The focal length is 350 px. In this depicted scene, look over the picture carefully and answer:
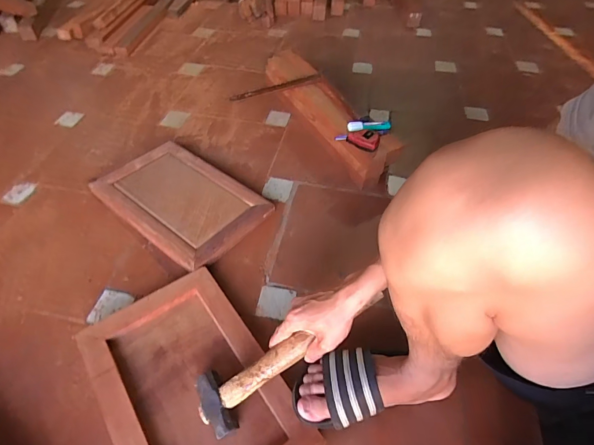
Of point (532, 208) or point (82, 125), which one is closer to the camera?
point (532, 208)

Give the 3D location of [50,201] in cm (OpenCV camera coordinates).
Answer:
(-58.8, -5.0, 83.5)

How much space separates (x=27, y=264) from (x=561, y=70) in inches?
70.35

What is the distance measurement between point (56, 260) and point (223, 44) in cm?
105.8

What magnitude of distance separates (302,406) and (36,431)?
0.408m

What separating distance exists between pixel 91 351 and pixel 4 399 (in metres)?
0.151

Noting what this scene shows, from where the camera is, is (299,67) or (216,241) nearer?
(216,241)

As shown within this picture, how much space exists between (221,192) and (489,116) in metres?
0.881

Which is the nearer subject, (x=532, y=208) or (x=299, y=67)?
(x=532, y=208)

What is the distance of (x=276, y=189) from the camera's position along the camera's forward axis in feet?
2.882

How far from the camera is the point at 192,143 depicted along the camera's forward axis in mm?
991

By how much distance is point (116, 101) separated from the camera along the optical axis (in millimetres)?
1104

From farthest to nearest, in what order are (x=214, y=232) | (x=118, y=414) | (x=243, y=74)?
(x=243, y=74)
(x=214, y=232)
(x=118, y=414)

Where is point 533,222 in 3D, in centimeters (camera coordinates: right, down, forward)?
(12.0, 0.0, 17.8)

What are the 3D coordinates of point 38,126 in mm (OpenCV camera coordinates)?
(-756, -279, 1022)

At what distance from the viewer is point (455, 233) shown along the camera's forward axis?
0.189 meters

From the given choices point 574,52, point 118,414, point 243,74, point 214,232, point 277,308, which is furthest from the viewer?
point 574,52

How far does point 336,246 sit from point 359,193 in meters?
0.181

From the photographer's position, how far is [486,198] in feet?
0.589

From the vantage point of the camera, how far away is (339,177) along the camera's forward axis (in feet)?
2.930

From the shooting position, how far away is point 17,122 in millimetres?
1022

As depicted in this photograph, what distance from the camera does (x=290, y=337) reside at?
0.521 meters

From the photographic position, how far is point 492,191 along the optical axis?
17.9 centimetres
